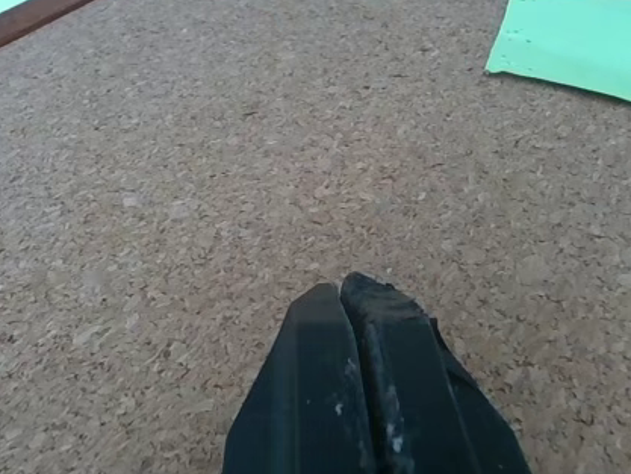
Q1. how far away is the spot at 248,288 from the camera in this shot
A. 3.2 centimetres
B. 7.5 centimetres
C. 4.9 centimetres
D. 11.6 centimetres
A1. D. 11.6 centimetres

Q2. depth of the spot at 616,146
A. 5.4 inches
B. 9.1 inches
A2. A. 5.4 inches

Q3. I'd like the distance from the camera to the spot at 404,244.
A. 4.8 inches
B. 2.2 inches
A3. A. 4.8 inches

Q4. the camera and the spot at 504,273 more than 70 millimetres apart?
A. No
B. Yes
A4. B. Yes

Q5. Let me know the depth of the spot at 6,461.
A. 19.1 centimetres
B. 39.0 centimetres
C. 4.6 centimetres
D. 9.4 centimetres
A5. D. 9.4 centimetres

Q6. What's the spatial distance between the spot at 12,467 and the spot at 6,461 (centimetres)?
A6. 0.2 centimetres

